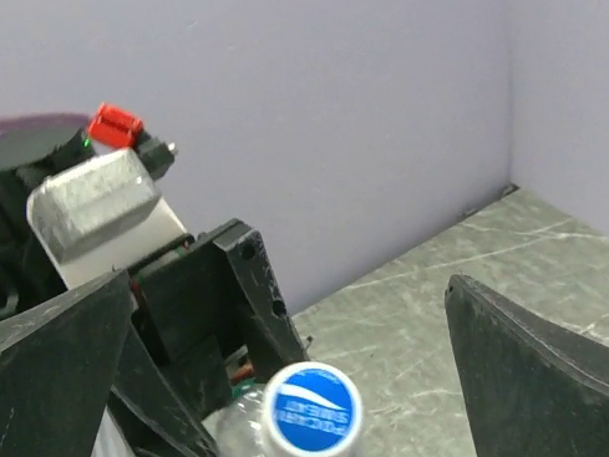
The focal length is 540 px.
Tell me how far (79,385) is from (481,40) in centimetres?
81.8

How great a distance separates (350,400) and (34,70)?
55.0 centimetres

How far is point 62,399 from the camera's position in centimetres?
11.0

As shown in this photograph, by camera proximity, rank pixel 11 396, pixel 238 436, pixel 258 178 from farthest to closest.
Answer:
pixel 258 178
pixel 238 436
pixel 11 396

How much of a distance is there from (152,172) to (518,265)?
70.7cm

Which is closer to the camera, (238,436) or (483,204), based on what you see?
(238,436)

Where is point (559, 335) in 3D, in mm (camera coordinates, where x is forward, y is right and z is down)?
(98, 46, 19)

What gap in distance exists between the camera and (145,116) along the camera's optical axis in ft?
2.09

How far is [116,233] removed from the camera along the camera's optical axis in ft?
0.72

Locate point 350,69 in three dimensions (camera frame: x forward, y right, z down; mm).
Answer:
(728, 62, -216)

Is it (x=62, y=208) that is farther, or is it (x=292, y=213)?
(x=292, y=213)

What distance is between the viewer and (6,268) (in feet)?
0.97

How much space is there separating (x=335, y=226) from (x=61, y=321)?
737 millimetres

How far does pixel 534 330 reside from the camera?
100 mm

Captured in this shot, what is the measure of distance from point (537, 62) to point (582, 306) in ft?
1.19

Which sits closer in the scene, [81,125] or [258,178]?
[81,125]

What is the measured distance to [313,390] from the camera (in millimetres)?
161

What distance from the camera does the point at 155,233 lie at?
0.24m

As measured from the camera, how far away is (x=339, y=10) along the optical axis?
68.4 centimetres

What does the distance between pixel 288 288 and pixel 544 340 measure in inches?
30.17

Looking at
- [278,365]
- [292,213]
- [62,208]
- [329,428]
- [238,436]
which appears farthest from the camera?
[292,213]

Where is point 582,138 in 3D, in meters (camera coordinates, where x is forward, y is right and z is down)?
(0.783, 0.406, -0.131)

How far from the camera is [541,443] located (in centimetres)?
8.7
